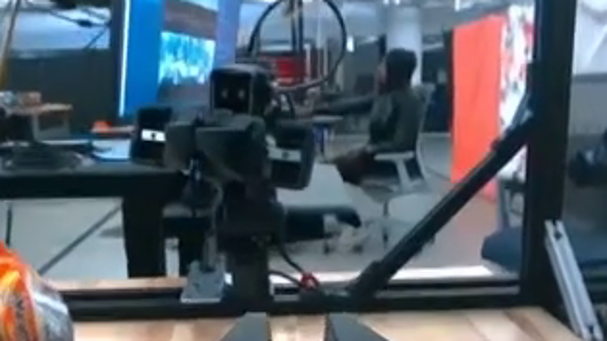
Query: Which is the closer of the two, the spot at (201, 286) or the spot at (170, 201)?
Options: the spot at (201, 286) | the spot at (170, 201)
Result: the spot at (201, 286)
Query: whats closer to the camera the spot at (145, 236) or the spot at (130, 58)
Options: the spot at (145, 236) | the spot at (130, 58)
Result: the spot at (130, 58)
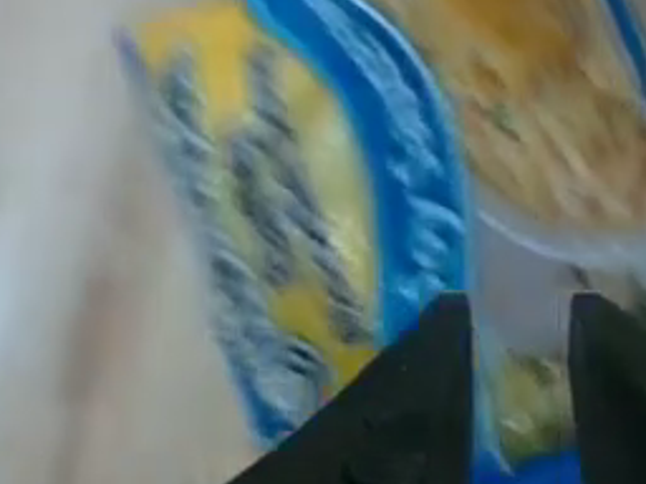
Query: Which is the closer of the two, the spot at (508, 344) or the spot at (198, 144)?
Options: the spot at (198, 144) | the spot at (508, 344)
Result: the spot at (508, 344)
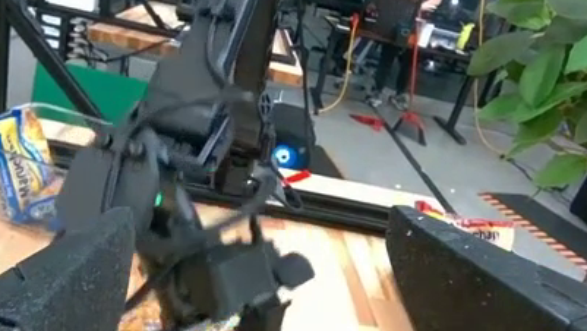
Query: Which is the closer of the two, the spot at (40, 38) or the spot at (224, 252)?
Options: the spot at (40, 38) | the spot at (224, 252)
Result: the spot at (224, 252)
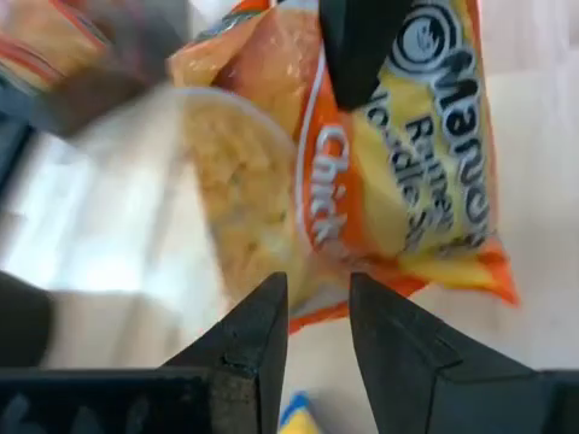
Query: Which is the closer of the two, the spot at (556, 361) or the spot at (144, 304)?
Options: the spot at (144, 304) | the spot at (556, 361)
Result: the spot at (556, 361)
